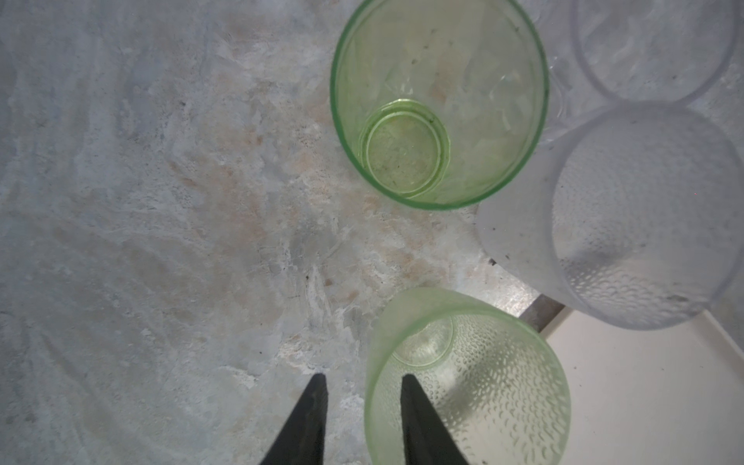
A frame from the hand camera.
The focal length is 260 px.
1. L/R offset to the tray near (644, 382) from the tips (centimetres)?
18.6cm right
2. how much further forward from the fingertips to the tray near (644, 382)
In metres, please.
about 0.051m
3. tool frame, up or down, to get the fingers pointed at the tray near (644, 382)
down
